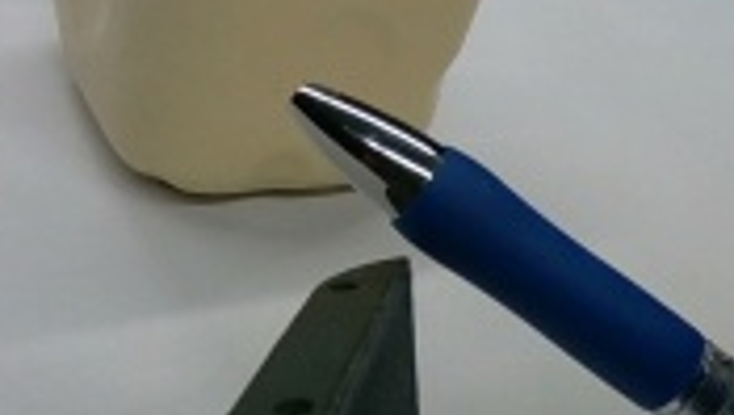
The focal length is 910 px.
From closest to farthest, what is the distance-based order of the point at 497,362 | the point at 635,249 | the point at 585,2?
the point at 497,362, the point at 635,249, the point at 585,2

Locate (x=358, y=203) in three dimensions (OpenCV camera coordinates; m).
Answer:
(-0.001, -0.001, 0.259)

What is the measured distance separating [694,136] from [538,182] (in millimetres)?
101

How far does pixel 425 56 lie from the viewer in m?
0.23

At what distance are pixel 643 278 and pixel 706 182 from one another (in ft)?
0.26

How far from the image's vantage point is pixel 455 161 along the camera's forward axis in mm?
104

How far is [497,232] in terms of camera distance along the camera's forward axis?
103 millimetres

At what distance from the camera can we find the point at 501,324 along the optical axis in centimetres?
23.5

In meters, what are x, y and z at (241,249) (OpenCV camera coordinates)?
(-0.029, 0.011, 0.231)

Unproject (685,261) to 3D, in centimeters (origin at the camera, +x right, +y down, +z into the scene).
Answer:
(10.3, 1.7, 28.1)

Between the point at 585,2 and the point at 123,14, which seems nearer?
the point at 123,14

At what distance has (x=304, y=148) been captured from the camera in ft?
0.77

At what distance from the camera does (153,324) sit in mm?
206

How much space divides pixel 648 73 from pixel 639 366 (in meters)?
0.31

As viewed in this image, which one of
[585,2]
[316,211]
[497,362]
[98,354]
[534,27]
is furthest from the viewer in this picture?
[585,2]

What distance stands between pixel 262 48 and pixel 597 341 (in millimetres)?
124

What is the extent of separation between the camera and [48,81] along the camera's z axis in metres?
0.26

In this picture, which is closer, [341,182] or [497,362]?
[497,362]

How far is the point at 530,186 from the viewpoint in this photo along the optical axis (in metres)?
0.29

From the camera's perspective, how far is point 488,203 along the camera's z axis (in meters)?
0.10

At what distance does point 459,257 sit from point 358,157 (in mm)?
16

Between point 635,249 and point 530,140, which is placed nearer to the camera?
point 635,249

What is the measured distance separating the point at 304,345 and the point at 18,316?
0.429 feet
